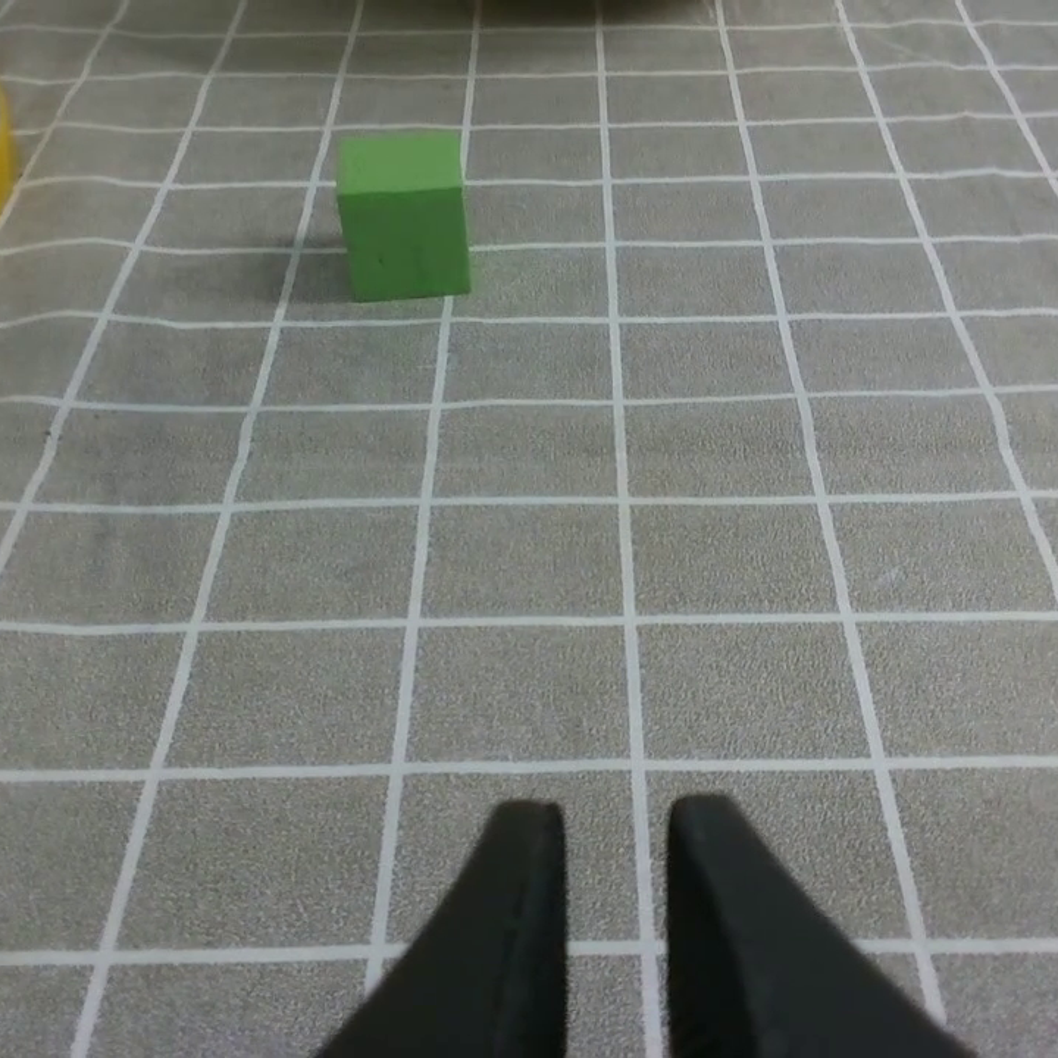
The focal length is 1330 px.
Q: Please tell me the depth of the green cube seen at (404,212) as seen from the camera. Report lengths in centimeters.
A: 38.0 centimeters
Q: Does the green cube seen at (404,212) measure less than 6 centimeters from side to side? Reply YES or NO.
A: YES
